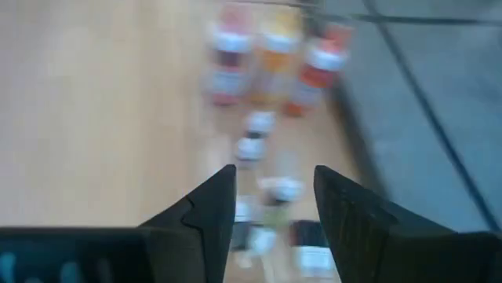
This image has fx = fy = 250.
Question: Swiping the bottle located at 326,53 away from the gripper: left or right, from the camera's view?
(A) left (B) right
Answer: (B)

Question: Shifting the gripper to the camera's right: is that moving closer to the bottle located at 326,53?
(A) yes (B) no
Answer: (A)

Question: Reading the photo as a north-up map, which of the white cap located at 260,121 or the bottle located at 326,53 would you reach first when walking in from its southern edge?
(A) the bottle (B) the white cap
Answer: (B)

